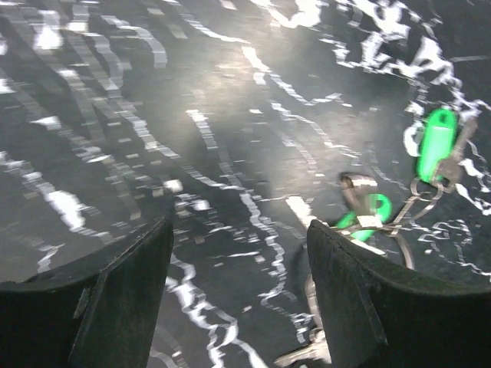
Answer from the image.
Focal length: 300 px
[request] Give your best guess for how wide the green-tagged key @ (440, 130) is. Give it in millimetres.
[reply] 22 mm.
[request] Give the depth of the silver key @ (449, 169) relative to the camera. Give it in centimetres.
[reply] 20.3 cm.
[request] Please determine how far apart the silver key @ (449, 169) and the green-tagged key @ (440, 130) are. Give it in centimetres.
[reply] 2.8 cm.
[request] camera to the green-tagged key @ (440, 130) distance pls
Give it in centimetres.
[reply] 19.6 cm.
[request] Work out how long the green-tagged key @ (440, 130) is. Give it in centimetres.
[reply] 4.9 cm.
